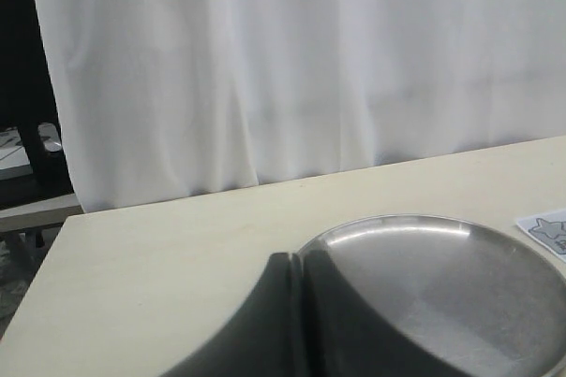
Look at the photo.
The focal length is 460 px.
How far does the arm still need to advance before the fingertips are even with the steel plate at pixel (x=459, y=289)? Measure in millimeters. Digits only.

265

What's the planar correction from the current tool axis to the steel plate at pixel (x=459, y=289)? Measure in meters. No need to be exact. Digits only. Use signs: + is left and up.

(-0.15, -0.17)

